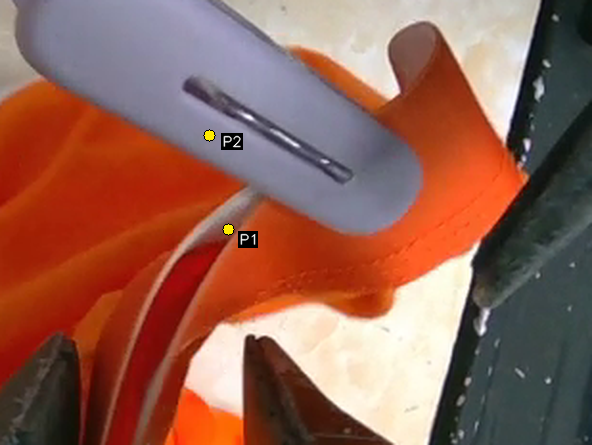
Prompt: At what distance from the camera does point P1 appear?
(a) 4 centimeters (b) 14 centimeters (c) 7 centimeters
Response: (b)

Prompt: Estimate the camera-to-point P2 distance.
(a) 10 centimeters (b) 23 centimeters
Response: (a)

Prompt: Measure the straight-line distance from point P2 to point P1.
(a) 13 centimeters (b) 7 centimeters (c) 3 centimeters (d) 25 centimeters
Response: (c)

